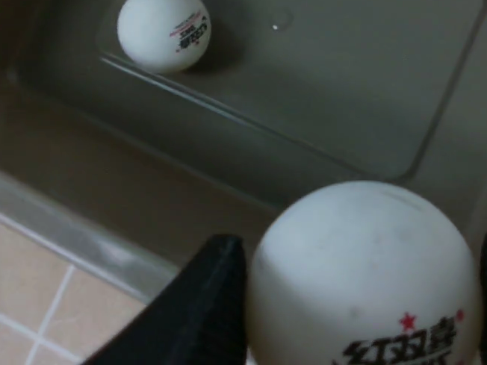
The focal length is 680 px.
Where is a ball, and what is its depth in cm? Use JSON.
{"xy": [363, 292], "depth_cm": 9.7}
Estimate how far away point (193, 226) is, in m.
0.245
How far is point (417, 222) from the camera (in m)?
0.107
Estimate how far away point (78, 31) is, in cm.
33.7
